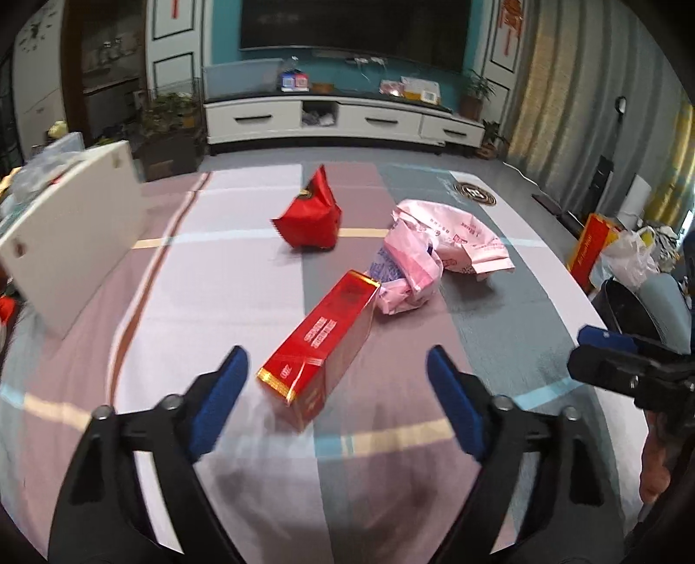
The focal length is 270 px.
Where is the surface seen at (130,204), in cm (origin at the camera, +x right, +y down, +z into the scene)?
(-23.2, -8.4, 22.8)

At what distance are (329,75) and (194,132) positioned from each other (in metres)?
0.993

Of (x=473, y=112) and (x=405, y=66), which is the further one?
(x=473, y=112)

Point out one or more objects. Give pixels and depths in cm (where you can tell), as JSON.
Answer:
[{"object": "long red carton", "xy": [322, 339], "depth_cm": 13.0}, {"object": "white board", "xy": [74, 234]}, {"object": "striped rug", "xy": [196, 269], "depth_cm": 23.0}, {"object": "crumpled pink plastic bag", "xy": [404, 282], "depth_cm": 18.5}, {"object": "puffy red packet", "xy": [311, 217], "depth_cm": 22.6}]

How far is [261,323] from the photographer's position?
197 millimetres

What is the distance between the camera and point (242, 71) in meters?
1.190

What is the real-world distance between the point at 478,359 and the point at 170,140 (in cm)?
169.3

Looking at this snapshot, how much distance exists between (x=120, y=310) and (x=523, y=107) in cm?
292.8

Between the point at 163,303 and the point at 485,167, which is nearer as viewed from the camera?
the point at 163,303

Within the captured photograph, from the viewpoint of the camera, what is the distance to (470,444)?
6.3 centimetres

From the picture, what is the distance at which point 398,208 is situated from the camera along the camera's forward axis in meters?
0.277

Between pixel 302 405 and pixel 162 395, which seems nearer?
pixel 302 405

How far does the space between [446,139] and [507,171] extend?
28.99 inches

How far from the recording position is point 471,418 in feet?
0.220

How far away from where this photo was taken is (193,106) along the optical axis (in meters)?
1.289

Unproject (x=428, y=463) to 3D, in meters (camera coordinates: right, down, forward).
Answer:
(0.058, 0.116, 0.132)

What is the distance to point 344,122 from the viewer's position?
1.520m

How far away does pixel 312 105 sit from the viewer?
4.763 feet
